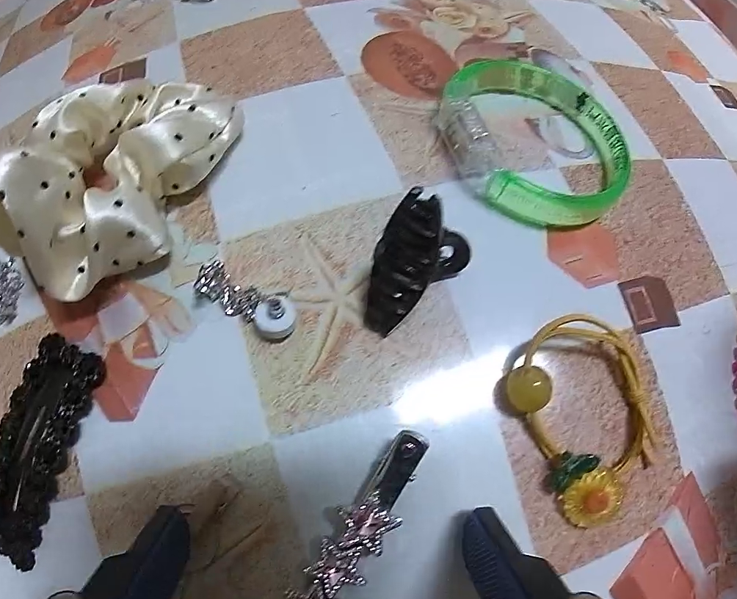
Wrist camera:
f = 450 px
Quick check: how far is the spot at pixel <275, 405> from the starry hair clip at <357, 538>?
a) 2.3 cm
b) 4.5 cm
b
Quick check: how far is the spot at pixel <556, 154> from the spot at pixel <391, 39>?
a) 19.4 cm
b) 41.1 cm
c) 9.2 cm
c
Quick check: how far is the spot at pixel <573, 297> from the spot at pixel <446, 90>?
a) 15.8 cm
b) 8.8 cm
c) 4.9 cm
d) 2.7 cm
b
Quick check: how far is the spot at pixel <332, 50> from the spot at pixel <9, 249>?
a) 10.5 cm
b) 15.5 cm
b
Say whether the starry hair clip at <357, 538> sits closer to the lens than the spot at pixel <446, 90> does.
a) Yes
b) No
a
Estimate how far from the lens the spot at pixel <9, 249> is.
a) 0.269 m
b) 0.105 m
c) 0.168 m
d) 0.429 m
b
